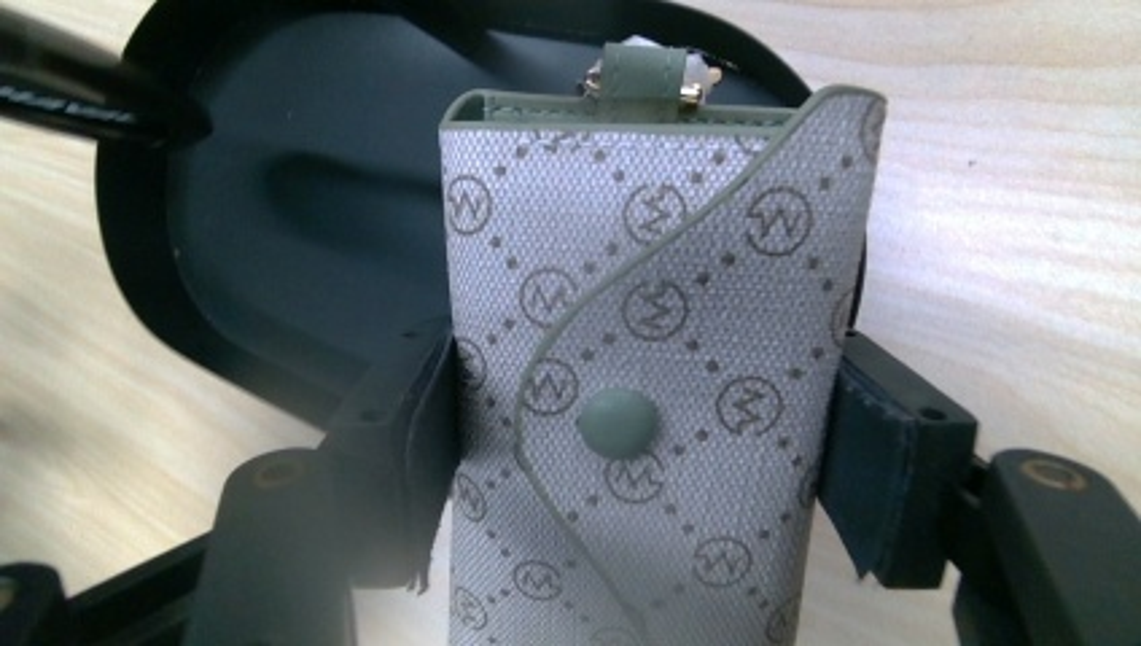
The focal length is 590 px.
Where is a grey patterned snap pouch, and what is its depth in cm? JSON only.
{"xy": [655, 222], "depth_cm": 7.1}
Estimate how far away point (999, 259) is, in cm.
14.8
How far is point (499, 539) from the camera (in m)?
0.085
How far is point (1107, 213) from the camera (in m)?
0.140
